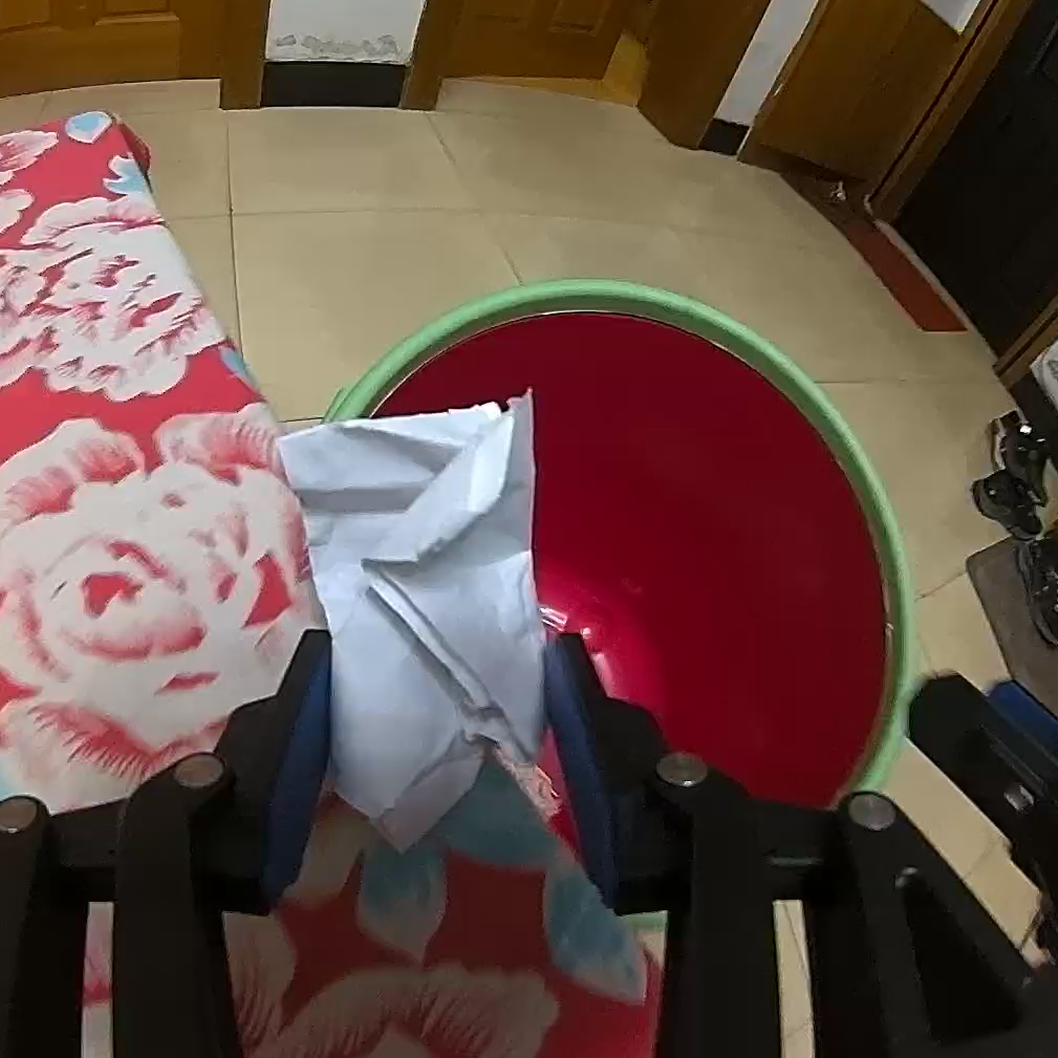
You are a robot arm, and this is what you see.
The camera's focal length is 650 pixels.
What would you say the width of the white paper is? Use a full sentence. -> The white paper is roughly 0.038 metres across.
how long is the white paper
Use a full sentence. -> The estimated length of the white paper is 0.076 metres.
